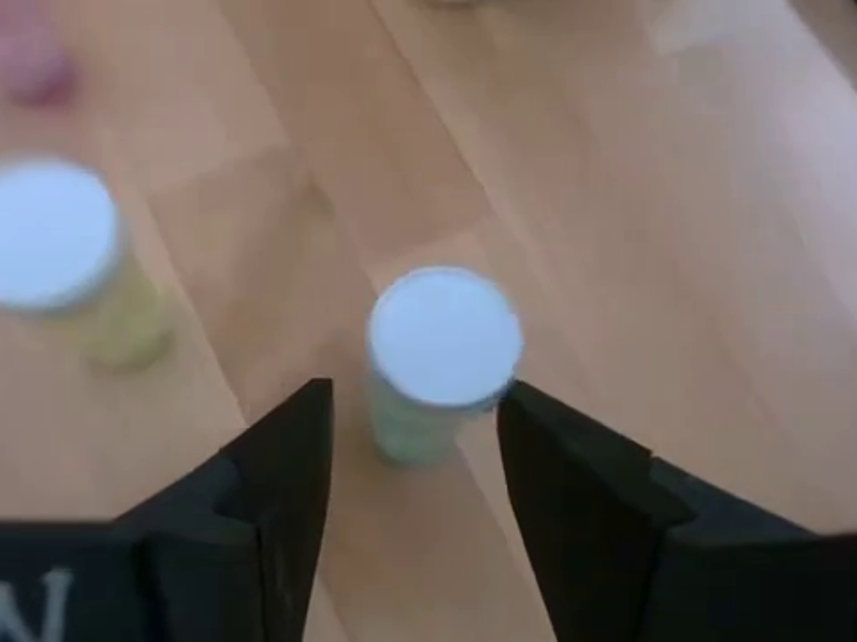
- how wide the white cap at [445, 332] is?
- 27 mm
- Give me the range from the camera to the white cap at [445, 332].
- 102 mm
